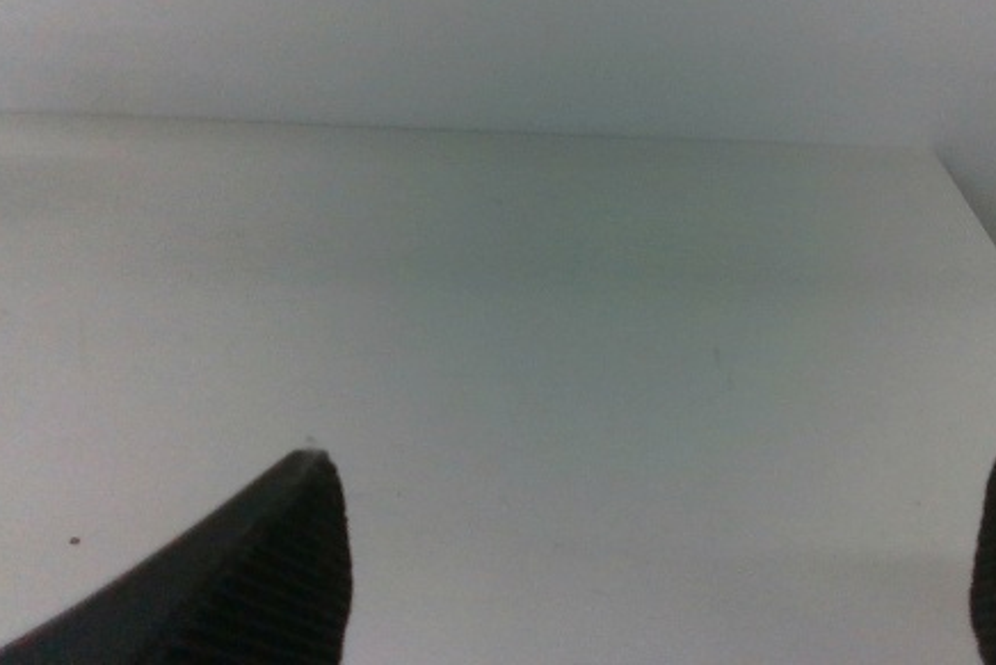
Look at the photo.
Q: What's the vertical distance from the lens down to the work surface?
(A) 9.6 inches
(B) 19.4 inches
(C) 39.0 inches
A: A
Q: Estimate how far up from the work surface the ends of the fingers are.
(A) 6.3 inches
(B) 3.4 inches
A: A
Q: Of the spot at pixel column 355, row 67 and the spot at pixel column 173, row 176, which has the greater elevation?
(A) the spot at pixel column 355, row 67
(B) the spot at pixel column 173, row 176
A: A
